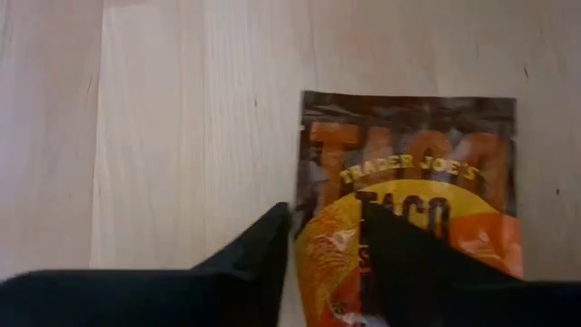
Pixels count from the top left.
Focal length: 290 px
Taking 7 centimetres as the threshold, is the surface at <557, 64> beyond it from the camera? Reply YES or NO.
YES.
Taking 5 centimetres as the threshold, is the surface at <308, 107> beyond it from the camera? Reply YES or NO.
YES.
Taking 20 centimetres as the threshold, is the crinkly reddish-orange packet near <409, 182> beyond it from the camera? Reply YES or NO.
NO.
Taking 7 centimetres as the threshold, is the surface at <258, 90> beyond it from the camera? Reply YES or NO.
YES.
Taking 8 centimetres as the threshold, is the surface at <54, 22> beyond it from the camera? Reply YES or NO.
YES.
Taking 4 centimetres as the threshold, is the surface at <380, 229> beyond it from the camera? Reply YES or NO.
YES.
